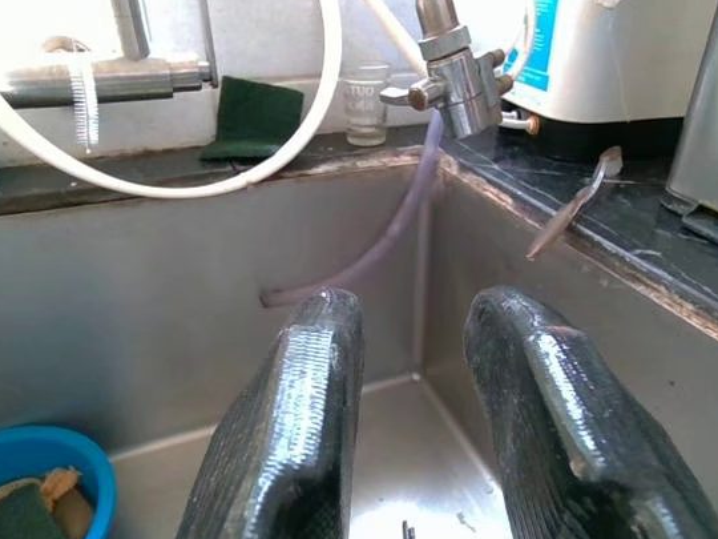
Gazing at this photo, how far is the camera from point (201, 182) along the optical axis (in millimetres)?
361

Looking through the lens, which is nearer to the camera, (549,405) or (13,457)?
(549,405)

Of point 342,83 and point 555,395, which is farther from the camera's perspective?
point 342,83

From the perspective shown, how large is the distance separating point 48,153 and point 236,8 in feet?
0.538

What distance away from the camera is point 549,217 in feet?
0.973

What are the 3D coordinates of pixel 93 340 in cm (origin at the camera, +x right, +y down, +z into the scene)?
(-19.4, 5.1, 39.2)

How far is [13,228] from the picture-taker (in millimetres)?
340

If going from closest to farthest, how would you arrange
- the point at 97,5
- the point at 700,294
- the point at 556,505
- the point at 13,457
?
the point at 556,505
the point at 700,294
the point at 97,5
the point at 13,457

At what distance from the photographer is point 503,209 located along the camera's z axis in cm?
33.4

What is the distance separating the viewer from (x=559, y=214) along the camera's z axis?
28.9 centimetres

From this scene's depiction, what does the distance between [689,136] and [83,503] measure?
448 millimetres

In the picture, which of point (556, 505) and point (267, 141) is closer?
point (556, 505)

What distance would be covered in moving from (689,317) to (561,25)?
21.2 cm

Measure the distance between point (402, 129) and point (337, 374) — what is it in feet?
1.311

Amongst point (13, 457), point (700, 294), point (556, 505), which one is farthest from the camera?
point (13, 457)

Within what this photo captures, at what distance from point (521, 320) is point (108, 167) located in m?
0.365

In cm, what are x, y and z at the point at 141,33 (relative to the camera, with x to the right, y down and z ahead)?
(-13.3, -14.4, 32.7)

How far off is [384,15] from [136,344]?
0.295 m

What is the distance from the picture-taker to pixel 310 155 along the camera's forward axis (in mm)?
404

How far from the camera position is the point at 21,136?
30.4 cm

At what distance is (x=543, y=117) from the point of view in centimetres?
38.1

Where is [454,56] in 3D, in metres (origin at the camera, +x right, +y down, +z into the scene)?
(0.045, -0.102, 0.252)

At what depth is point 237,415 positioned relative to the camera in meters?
0.068
